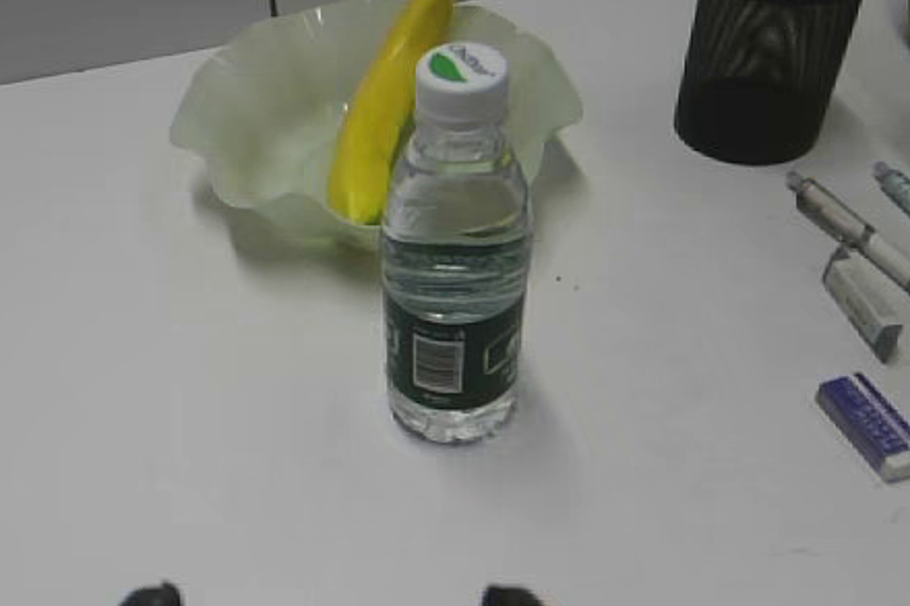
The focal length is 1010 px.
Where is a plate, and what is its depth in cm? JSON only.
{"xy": [245, 114], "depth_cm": 59.4}
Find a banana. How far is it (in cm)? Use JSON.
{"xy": [391, 77], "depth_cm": 56.9}
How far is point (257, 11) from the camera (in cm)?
69.1
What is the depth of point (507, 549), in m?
0.413
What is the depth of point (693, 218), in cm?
54.3
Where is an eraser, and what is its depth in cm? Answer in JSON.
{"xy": [875, 429], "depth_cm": 42.5}
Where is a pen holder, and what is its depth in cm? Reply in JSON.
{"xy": [768, 44], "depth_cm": 52.3}
